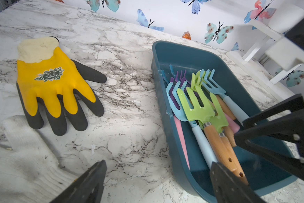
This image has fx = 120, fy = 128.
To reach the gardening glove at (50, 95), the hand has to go left.
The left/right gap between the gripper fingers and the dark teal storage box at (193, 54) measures 11.7 centimetres to the right.
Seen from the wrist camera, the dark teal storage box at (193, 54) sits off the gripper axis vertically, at 3.8 centimetres up.
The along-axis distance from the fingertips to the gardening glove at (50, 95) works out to 11.9 centimetres.
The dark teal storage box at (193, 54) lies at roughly 38.3 centimetres from the camera.
